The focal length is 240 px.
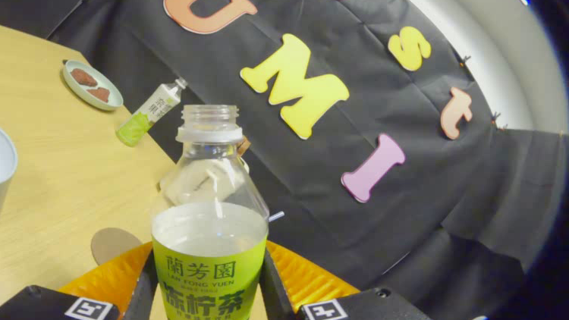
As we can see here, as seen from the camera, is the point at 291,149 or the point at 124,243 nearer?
the point at 124,243

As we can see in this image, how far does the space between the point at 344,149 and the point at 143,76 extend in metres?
0.672

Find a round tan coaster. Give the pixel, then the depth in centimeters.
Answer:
(112, 243), 24.1 centimeters

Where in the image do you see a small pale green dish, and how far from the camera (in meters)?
(91, 84), 0.451 meters

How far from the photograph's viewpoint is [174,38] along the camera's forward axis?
611mm

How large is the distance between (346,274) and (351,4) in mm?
1117

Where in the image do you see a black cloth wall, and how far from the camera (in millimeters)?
(402, 233), 794 millimeters

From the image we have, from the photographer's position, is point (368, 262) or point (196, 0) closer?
point (196, 0)

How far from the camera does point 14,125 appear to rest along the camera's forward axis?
18.0 cm

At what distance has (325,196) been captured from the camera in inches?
29.86

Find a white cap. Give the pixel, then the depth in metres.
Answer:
(210,134), 0.106 metres

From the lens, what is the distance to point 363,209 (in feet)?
2.561

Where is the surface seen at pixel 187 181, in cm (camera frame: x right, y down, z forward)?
(-4.4, 1.2, 10.6)

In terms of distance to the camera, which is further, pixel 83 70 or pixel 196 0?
pixel 196 0

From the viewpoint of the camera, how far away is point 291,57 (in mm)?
703

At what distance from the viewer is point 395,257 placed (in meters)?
0.793

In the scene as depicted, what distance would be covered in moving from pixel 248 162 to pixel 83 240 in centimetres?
53.6

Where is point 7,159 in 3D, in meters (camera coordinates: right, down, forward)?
(-0.211, 0.005, 0.096)

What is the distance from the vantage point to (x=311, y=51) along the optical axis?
0.717 meters

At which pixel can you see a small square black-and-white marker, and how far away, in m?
(89, 310), 0.047 m

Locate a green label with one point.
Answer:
(209, 281)

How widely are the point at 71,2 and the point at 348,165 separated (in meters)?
1.233

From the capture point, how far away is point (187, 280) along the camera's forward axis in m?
0.097
